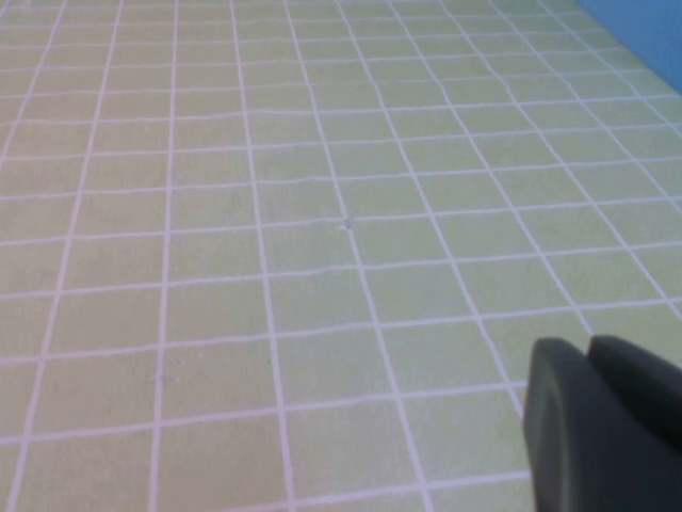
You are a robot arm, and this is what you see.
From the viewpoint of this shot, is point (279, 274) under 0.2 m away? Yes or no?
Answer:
No
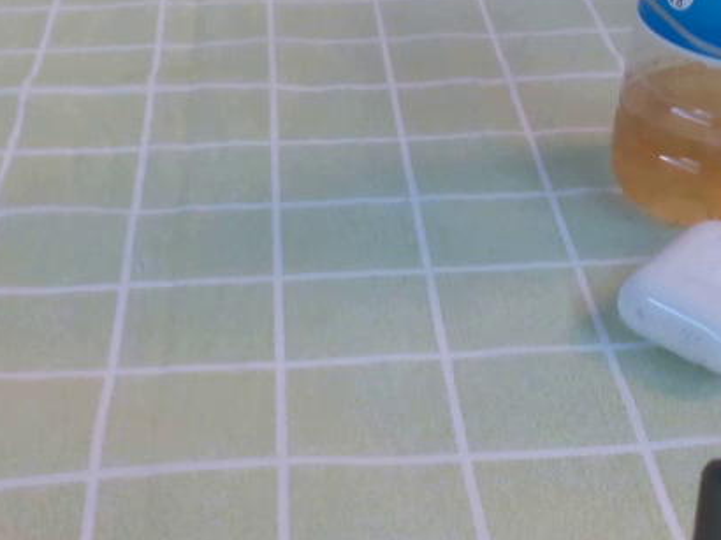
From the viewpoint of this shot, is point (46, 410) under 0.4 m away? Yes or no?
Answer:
Yes
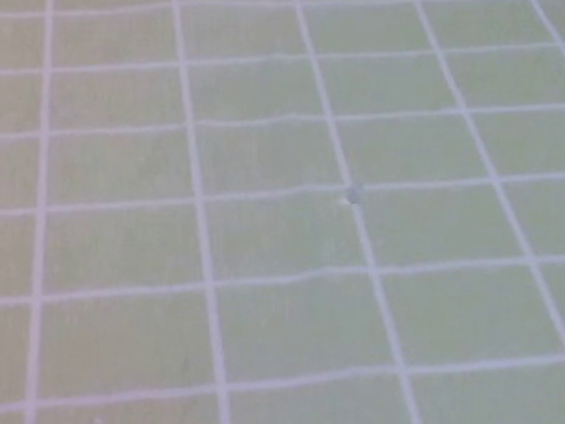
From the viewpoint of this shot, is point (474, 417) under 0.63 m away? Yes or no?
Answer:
Yes
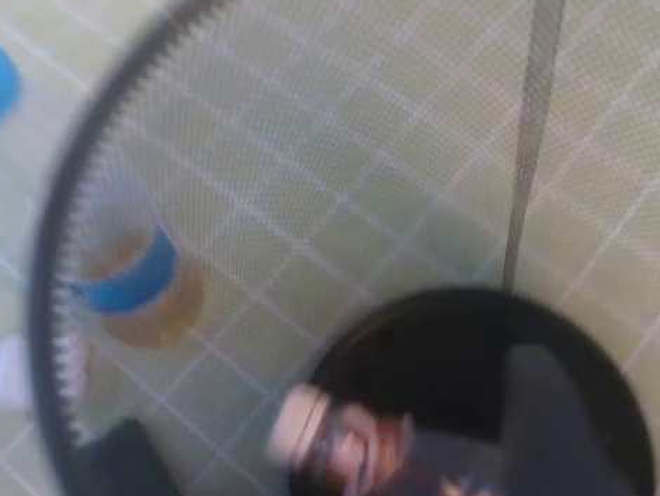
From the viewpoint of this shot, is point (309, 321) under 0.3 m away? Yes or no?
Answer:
No
